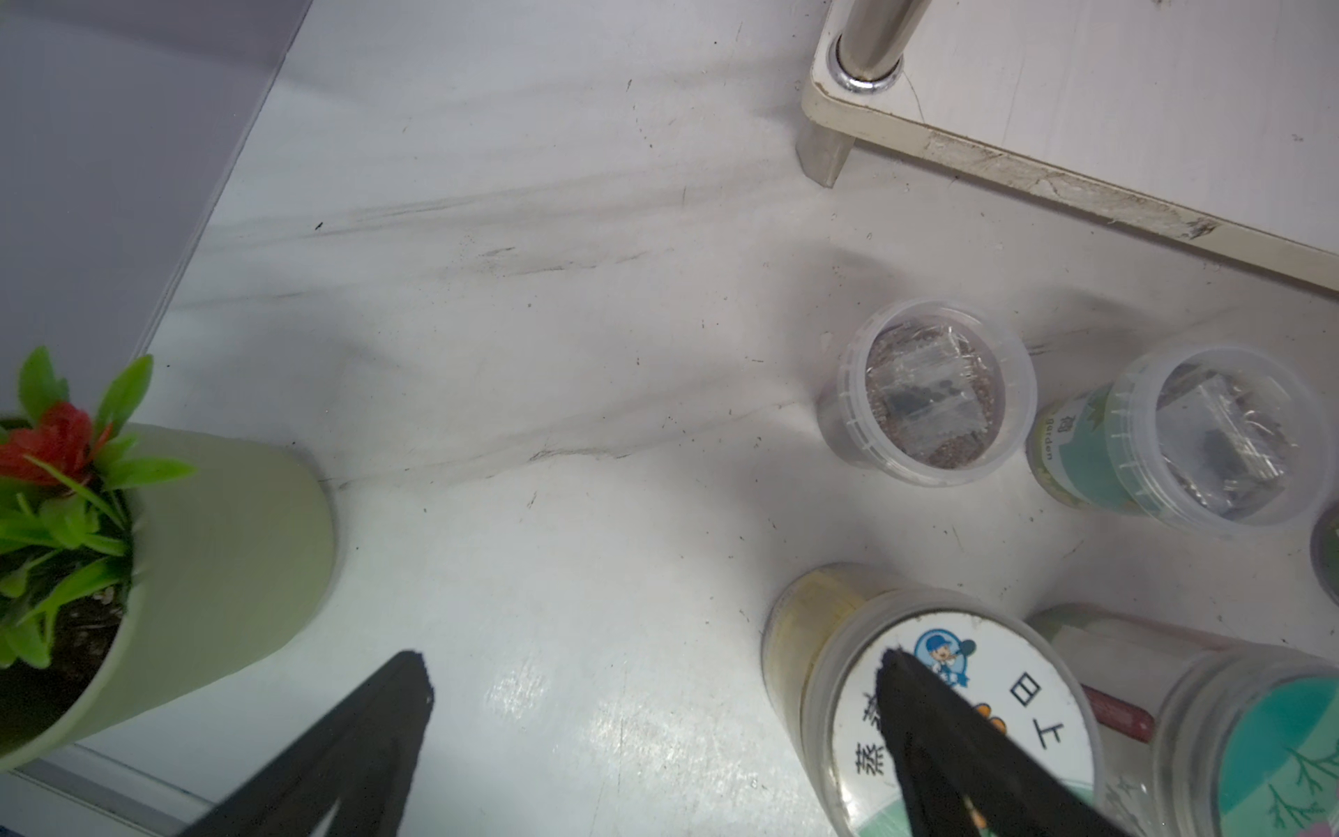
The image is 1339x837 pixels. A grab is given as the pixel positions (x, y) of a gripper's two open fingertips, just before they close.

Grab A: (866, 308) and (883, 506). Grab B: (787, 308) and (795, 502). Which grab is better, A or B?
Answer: A

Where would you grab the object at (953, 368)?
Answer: [[855, 306], [941, 507]]

